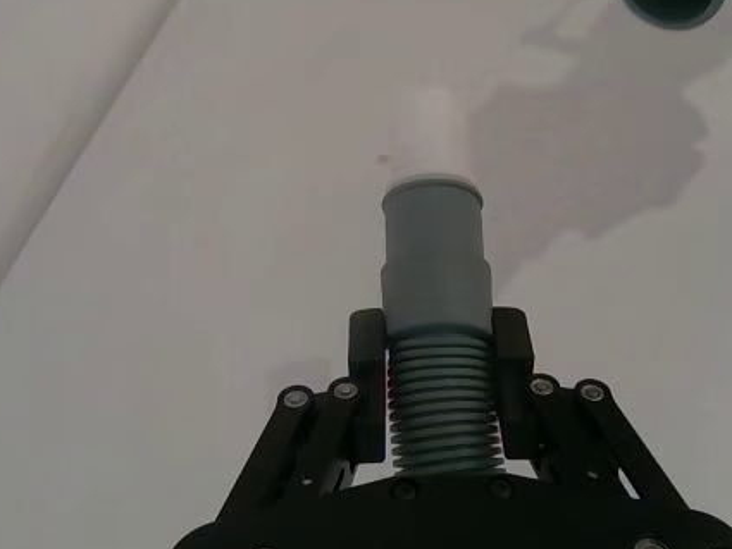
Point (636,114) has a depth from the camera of 11.5 inches.
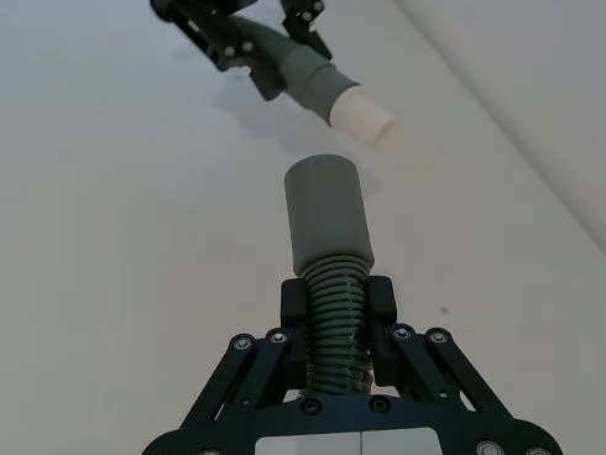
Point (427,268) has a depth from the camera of 12.3 inches.
